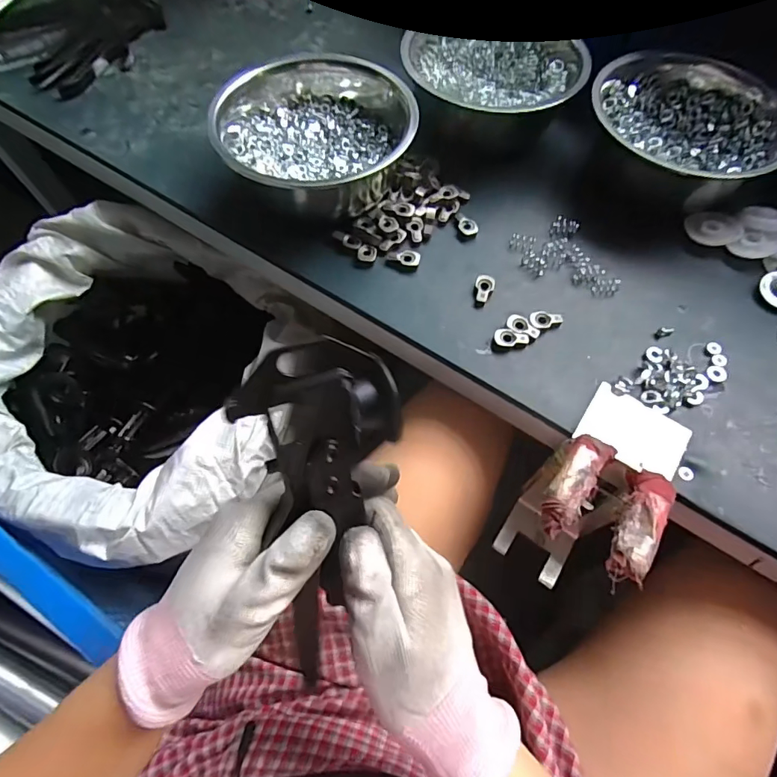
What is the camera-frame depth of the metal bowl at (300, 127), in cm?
42.9
